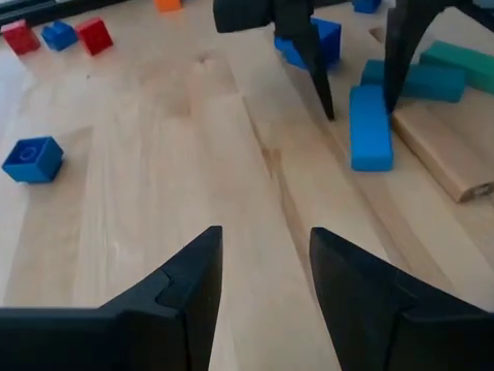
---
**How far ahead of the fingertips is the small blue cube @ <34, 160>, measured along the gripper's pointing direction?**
16.0 cm

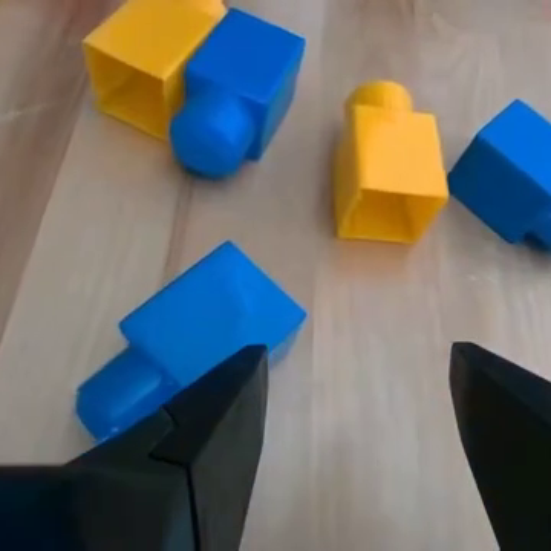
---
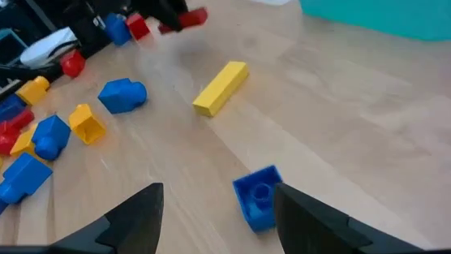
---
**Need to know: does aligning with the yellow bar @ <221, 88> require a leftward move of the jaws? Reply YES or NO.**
NO

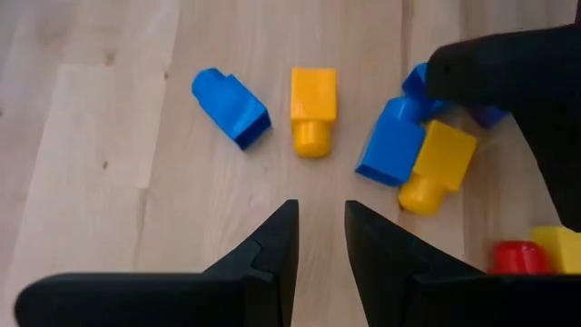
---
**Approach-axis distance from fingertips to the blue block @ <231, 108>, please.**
10.3 cm

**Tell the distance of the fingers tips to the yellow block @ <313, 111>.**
10.4 cm

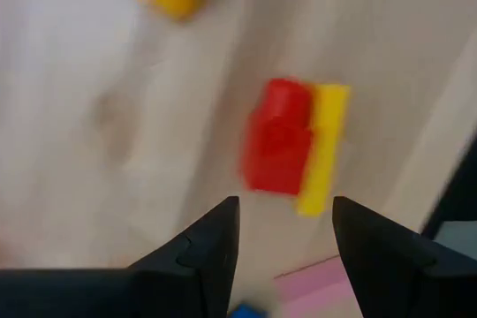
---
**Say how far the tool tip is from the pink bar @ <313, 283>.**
13.7 cm

